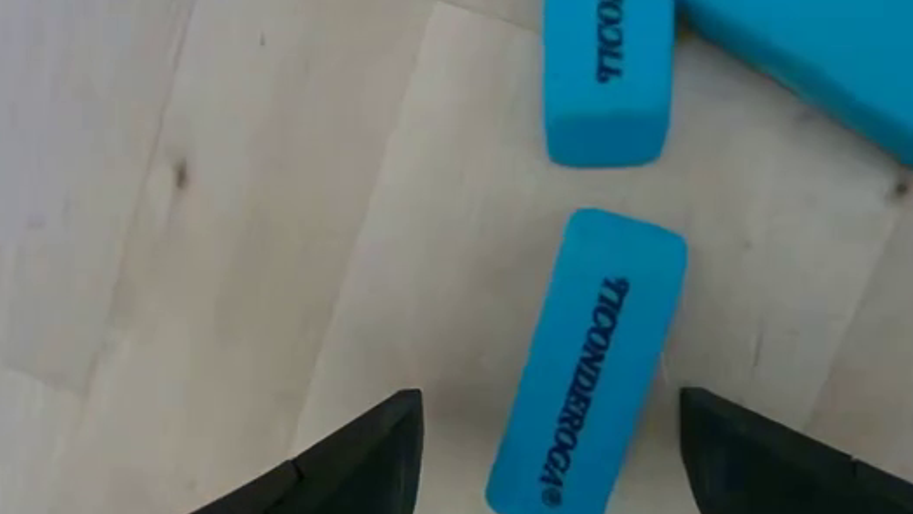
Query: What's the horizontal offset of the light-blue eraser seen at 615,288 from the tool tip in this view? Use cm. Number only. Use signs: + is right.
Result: 0.9
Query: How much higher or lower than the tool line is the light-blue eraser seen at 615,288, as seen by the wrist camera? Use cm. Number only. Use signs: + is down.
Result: -2.8
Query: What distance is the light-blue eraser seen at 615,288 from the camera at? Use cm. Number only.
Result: 9.0
